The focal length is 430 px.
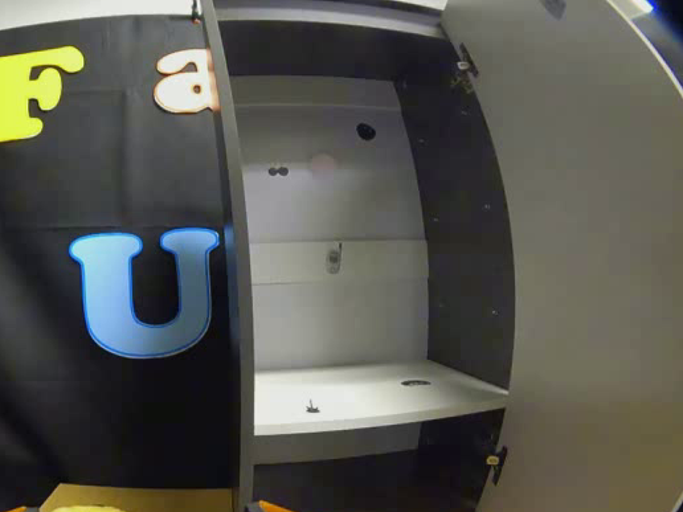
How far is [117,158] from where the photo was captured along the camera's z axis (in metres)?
0.789

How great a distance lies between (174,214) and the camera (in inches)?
32.24

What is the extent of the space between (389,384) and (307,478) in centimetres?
22.5

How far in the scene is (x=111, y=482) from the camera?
71.0cm

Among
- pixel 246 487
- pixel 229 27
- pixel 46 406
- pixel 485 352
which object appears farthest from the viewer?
pixel 46 406

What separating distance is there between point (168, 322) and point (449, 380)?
0.555 meters

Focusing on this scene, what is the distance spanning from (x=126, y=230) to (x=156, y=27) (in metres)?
0.632

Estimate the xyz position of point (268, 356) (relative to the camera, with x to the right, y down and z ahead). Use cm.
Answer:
(-11.8, 18.9, 68.0)

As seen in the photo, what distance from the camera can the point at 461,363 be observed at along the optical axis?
2.166ft

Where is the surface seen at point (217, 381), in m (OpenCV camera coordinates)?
(-0.246, 0.297, 0.814)

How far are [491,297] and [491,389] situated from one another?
5.49 inches

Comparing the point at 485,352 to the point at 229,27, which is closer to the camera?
the point at 229,27

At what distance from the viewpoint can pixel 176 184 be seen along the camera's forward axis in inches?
32.67

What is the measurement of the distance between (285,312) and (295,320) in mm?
24

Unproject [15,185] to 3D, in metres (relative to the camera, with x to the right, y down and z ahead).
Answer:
(-0.662, -0.199, 0.690)

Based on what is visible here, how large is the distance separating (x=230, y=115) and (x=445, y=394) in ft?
1.513

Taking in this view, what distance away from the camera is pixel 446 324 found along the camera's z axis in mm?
710

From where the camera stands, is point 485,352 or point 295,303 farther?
point 295,303

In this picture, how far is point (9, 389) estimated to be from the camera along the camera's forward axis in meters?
0.638

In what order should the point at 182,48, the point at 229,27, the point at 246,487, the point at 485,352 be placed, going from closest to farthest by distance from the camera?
1. the point at 246,487
2. the point at 229,27
3. the point at 485,352
4. the point at 182,48

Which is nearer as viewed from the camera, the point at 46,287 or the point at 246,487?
the point at 246,487

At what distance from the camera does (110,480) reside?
70.9 cm

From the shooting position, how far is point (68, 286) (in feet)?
2.352
